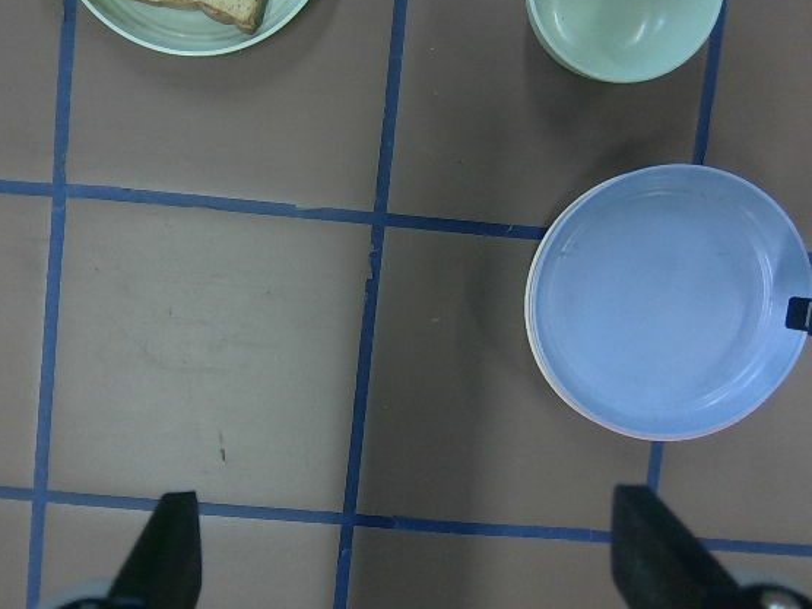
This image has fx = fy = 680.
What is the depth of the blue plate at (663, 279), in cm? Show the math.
True size ~ 20.2 cm
Edges: (668, 165), (668, 438)
Apparent size = 438 - 165 = 273 px
Distance from the camera = focal length * true size / apparent size = 680 * 20.2 / 273 = 50.3 cm
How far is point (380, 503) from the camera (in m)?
0.536
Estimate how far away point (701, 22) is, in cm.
46.3
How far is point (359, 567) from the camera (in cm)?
54.0
